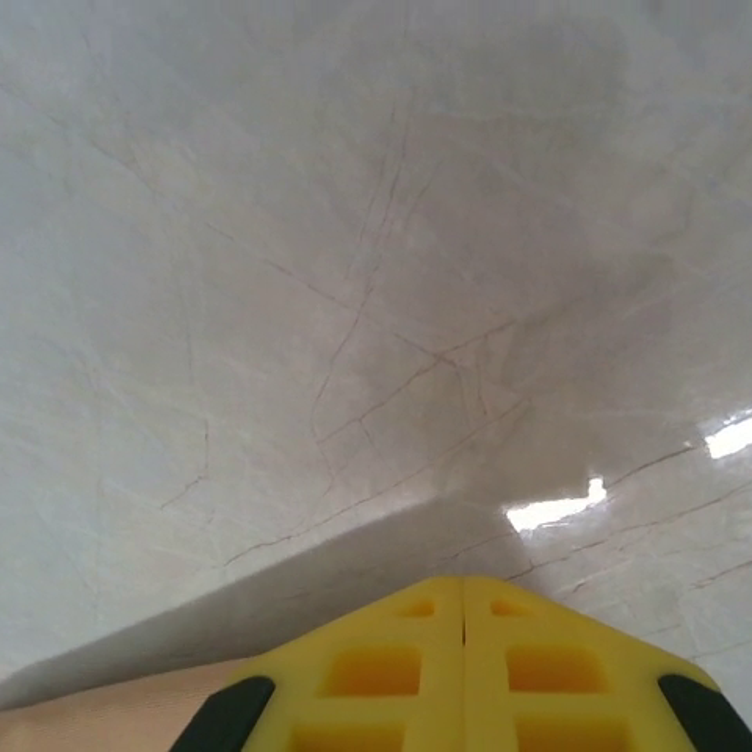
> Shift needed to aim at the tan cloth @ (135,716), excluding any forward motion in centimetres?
left: 6.6 centimeters / down: 4.4 centimeters
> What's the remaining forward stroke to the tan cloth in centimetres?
1.2 centimeters
